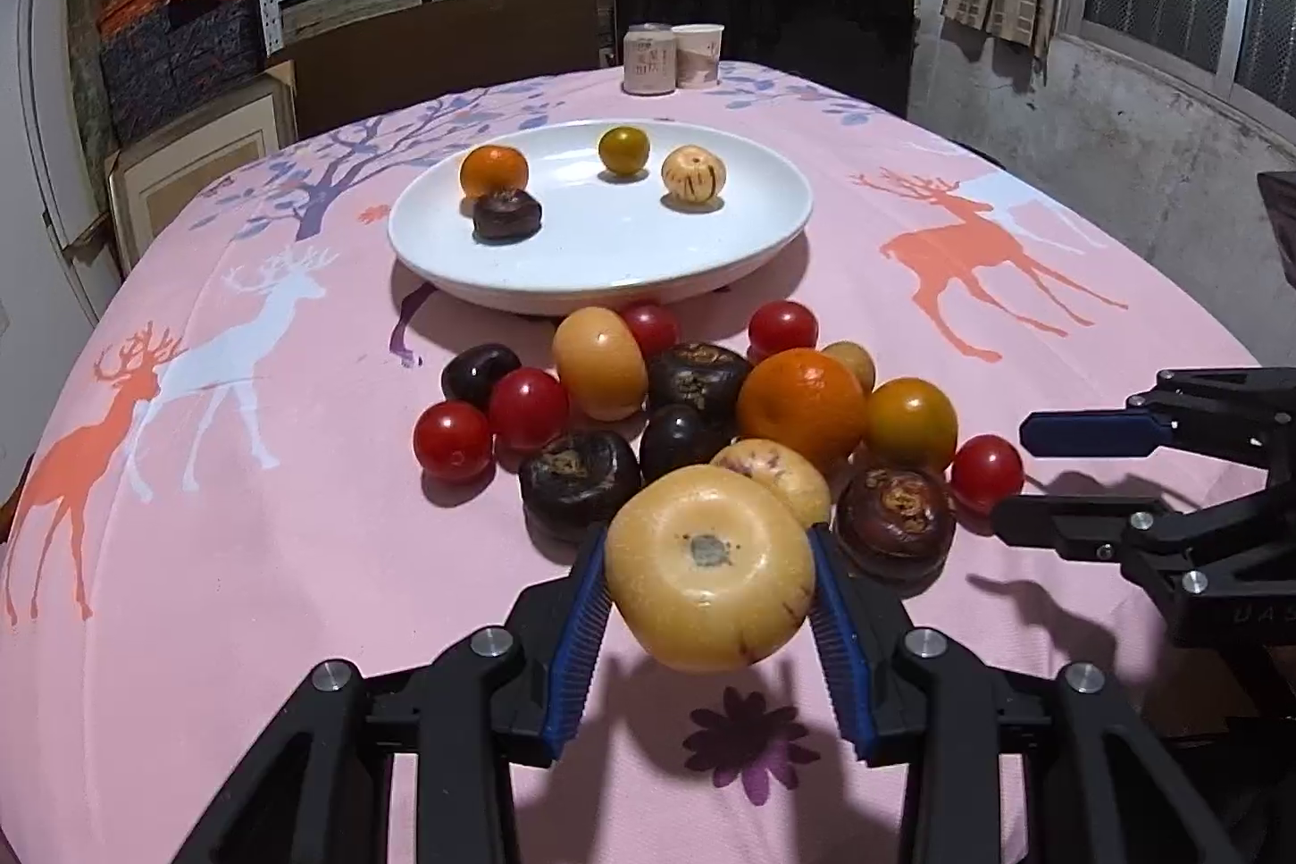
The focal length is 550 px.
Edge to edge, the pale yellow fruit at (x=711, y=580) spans 41 mm.
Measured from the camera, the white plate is 290 mm away.
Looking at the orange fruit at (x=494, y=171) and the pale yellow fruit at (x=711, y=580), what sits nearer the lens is the pale yellow fruit.
